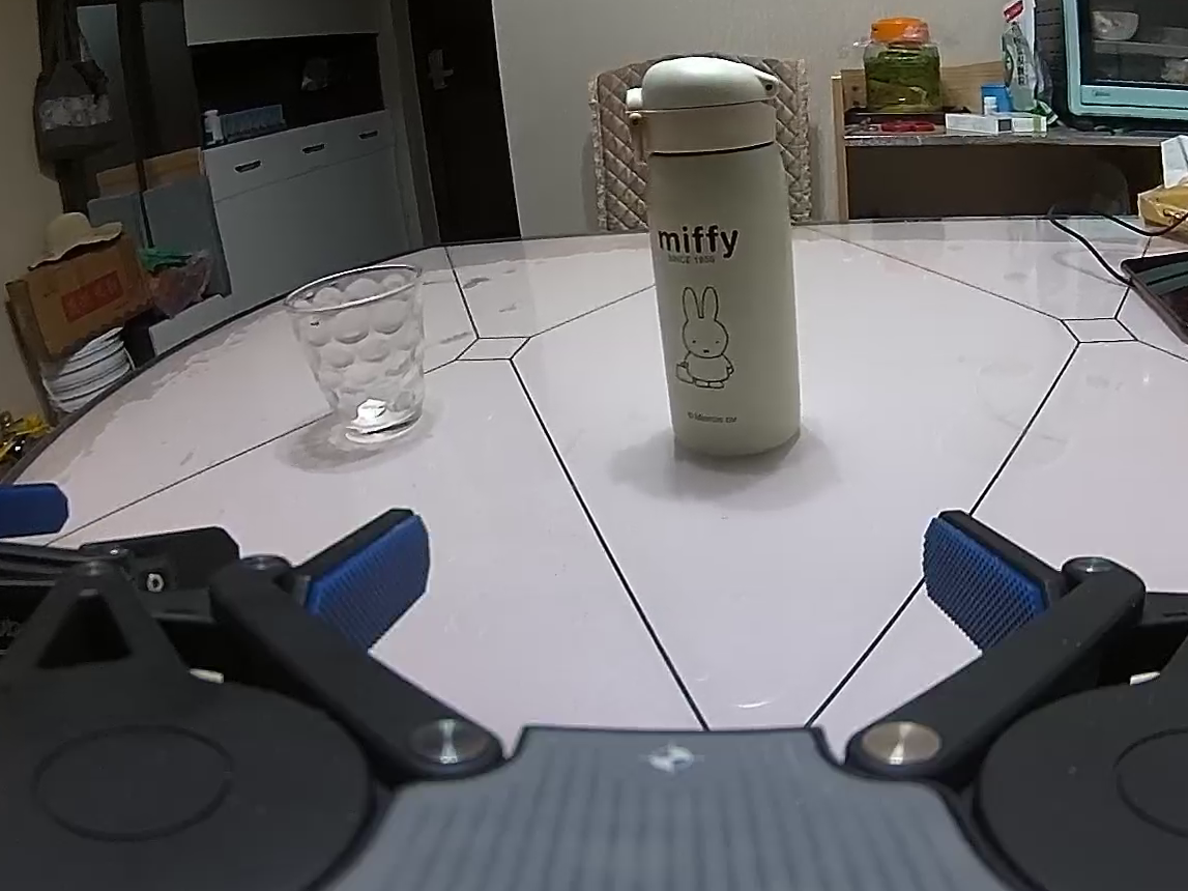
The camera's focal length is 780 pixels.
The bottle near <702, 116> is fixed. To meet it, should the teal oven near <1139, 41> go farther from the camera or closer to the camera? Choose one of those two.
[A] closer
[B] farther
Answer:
A
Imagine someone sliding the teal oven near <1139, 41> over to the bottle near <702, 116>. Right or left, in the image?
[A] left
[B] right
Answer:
A
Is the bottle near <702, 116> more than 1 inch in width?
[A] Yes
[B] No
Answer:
A
